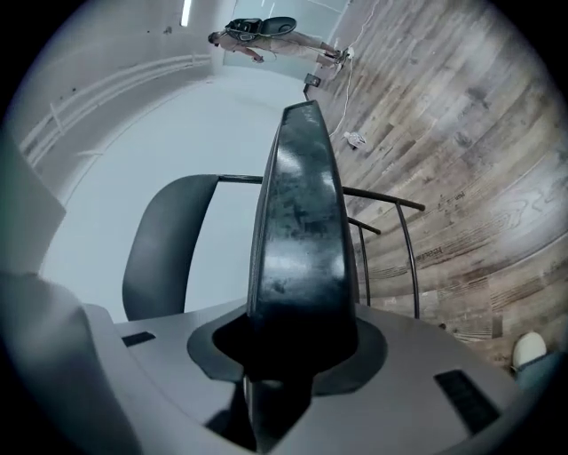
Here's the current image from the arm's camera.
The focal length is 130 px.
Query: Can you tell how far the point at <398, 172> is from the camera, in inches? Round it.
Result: 21 in
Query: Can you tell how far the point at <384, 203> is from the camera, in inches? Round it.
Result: 24 in
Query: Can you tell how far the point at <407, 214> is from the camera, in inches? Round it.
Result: 18 in
